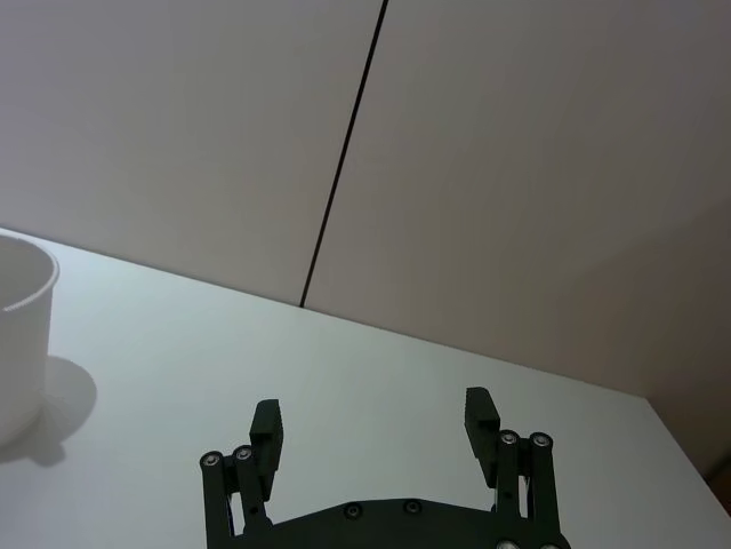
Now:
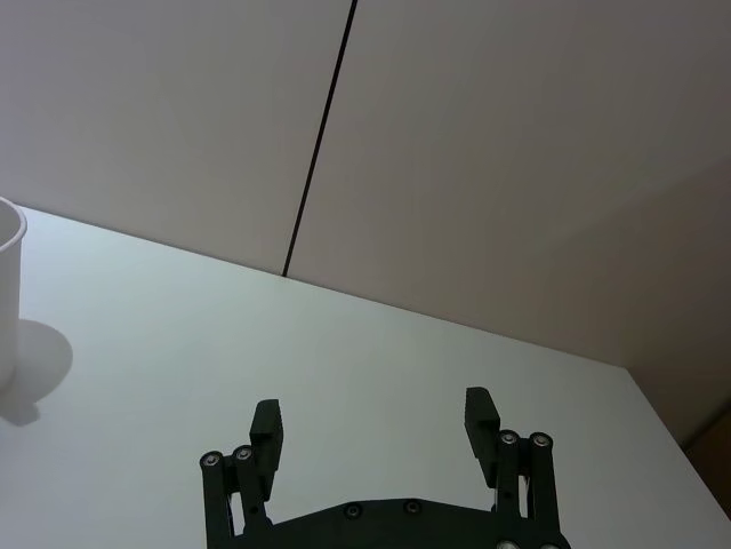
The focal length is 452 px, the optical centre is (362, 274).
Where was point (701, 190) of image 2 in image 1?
[720, 222]
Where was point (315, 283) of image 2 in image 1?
[332, 313]
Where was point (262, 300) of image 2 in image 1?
[280, 332]
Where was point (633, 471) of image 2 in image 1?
[658, 508]
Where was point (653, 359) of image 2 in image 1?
[674, 389]
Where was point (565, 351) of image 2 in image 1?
[584, 381]
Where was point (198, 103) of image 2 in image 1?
[219, 141]
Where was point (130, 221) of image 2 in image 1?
[151, 253]
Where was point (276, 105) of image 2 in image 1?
[296, 142]
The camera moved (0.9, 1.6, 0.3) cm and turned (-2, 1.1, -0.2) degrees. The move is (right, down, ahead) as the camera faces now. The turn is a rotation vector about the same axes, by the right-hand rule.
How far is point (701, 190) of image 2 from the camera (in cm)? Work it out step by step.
Same point in image 1: (720, 222)
Lens distortion: small
With the camera's turn undone = (720, 222) rotated by (2, -1.1, 0.2) degrees = (708, 208)
Shift in y = 208 - 190 = 18 px
Pixels from centre = 208 - 274 = -66 px
Depth = (focal length * move down - pixels from centre * move ahead) / shift = (452 * 1.6 - (-66) * 0.3) / 18 = (723.2 - (-19.8)) / 18 = 743 / 18 = 41.3 cm
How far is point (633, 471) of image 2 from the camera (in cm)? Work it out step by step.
Same point in image 1: (658, 508)
Lens distortion: small
With the camera's turn undone = (658, 508) rotated by (2, -1.1, 0.2) degrees = (640, 487)
Shift in y = 487 - 471 = 16 px
Pixels from centre = 487 - 274 = 213 px
Depth = (focal length * move down - pixels from centre * move ahead) / shift = (452 * 1.6 - 213 * 0.3) / 16 = (723.2 - 63.9) / 16 = 659.3 / 16 = 41.2 cm
